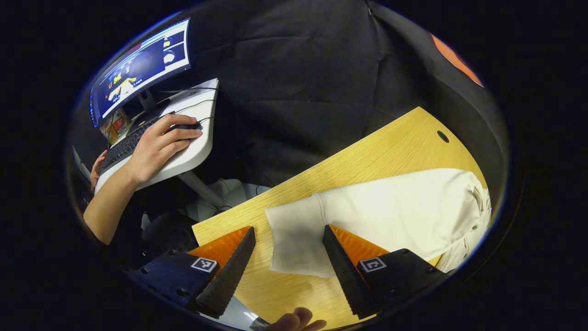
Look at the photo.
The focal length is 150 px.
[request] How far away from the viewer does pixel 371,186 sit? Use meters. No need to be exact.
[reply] Around 0.17 meters.
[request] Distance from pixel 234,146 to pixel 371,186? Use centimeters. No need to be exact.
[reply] Around 89 centimeters, point to point.
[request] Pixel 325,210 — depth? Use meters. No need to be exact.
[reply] About 0.16 meters from the camera.
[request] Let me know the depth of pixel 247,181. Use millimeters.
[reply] It's about 1117 millimeters away.
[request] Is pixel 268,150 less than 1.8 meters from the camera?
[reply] Yes.
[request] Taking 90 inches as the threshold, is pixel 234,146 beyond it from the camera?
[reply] No.
